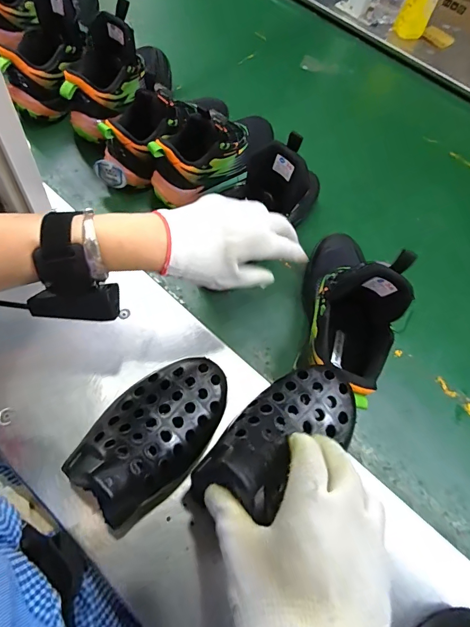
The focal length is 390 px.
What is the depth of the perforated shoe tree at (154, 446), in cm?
31.8
